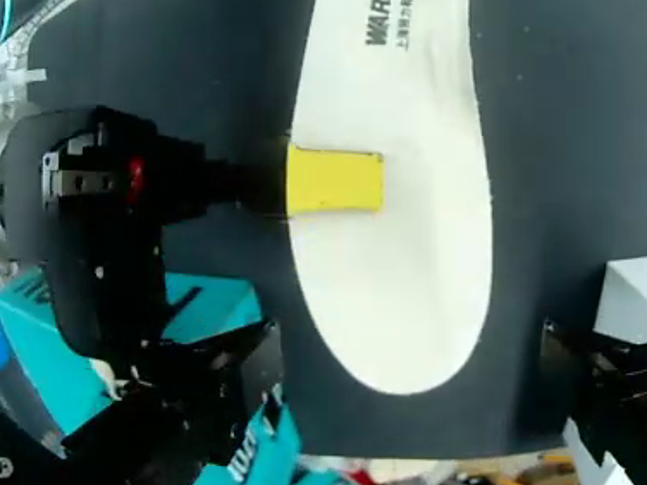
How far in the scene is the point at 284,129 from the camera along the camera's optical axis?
320 mm

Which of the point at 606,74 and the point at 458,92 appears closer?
the point at 458,92

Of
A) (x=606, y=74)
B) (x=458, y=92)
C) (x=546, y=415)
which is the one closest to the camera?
(x=458, y=92)

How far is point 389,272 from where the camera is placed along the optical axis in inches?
5.66

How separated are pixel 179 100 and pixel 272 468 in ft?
1.424

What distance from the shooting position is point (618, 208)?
279mm

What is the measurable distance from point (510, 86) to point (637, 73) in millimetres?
147

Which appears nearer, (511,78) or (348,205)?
(348,205)

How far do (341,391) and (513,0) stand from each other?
46.3cm

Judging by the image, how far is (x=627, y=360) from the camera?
5.6 centimetres

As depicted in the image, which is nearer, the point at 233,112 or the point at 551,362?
the point at 551,362

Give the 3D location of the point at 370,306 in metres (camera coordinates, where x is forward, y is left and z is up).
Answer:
(0.145, -0.019, -0.026)

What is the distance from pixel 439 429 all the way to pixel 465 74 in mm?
450

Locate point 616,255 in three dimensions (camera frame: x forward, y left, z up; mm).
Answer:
(297, -308, -23)

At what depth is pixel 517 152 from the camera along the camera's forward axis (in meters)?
0.284

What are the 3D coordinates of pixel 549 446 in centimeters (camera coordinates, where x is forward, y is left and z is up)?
(41.7, -31.9, -33.1)

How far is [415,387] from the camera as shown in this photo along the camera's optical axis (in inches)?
6.02

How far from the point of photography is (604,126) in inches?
10.02

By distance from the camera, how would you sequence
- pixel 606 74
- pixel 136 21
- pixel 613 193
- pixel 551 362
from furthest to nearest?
pixel 136 21 > pixel 613 193 > pixel 606 74 > pixel 551 362

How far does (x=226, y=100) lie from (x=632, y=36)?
1.334ft

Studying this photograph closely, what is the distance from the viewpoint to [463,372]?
0.385 meters

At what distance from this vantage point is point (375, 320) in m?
0.146

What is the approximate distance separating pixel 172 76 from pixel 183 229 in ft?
0.526
